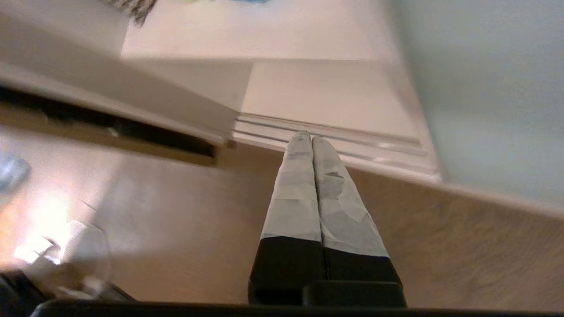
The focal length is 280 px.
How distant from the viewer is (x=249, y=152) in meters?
1.109

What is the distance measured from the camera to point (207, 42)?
516 mm

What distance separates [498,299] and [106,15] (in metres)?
1.144

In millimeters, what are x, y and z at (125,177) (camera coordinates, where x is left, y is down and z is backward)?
(855, 101, -1520)

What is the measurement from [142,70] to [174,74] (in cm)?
8.9

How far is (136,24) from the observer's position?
0.647 m

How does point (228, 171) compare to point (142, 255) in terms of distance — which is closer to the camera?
point (228, 171)

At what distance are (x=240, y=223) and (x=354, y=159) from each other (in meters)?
0.510

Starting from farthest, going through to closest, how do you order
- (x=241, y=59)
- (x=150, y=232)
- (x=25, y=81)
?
(x=150, y=232)
(x=25, y=81)
(x=241, y=59)

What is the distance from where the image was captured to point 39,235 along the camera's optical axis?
1.943 m

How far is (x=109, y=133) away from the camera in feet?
2.773

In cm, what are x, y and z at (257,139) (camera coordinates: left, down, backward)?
(9.6, -7.0, -101.9)

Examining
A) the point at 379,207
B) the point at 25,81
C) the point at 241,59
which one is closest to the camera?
the point at 241,59

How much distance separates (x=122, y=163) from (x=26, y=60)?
108.4 cm

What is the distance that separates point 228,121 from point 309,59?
675 mm

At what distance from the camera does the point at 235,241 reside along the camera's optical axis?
1084 mm

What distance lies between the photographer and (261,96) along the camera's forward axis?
102.4cm

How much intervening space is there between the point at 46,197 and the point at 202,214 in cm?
156.4

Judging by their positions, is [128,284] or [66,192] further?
[66,192]

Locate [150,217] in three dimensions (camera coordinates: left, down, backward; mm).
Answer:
(649, 287, -1367)

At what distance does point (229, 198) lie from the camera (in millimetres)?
1125

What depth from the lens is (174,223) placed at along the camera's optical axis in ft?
4.173

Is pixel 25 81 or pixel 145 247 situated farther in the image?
pixel 145 247
